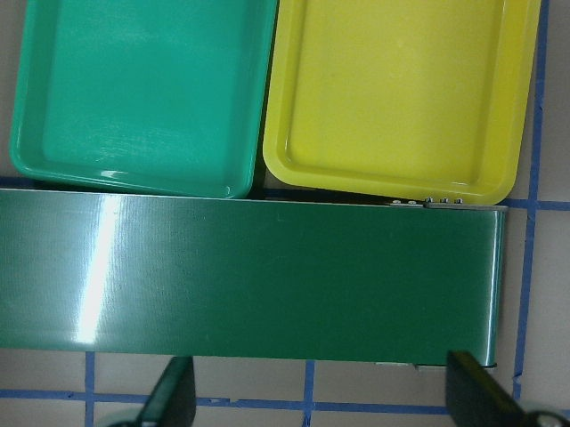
The approach-axis offset between the TCP and the shallow green plastic tray at 139,95 is 30 centimeters.
In the wrist view, the vertical jog that puts the tool tip in line with the shallow green plastic tray at 139,95 is 15 centimeters up.
With respect to the gripper tips, the lateral displacement of the shallow green plastic tray at 139,95 is 17 centimeters left.
